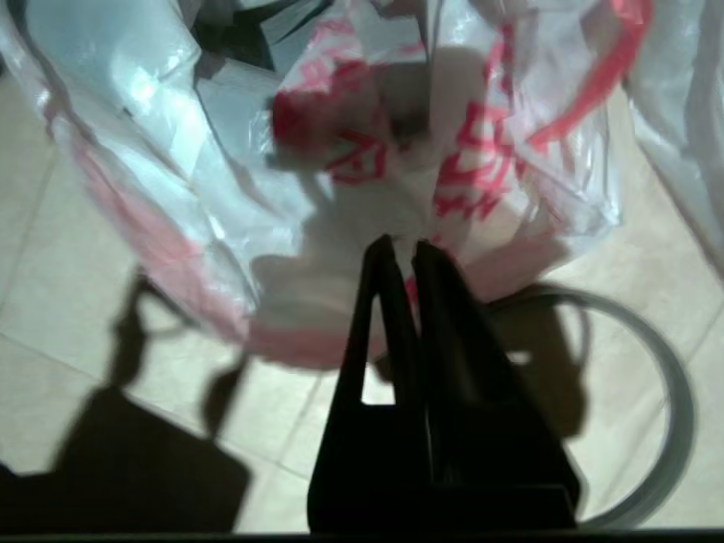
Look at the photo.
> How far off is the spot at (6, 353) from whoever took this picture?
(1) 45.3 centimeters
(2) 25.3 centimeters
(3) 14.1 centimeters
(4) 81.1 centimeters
(1)
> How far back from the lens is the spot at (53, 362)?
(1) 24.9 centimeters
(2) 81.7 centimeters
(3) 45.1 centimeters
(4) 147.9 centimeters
(3)
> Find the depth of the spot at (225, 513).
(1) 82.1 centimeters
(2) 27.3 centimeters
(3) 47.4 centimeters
(3)
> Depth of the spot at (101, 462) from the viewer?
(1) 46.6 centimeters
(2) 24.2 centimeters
(1)
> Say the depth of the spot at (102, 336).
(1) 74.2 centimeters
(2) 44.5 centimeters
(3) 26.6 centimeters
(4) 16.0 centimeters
(2)
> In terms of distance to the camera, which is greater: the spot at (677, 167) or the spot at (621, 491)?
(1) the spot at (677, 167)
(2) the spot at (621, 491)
(2)
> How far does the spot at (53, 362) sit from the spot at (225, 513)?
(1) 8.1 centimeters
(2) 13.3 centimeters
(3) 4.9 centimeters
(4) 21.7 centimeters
(4)
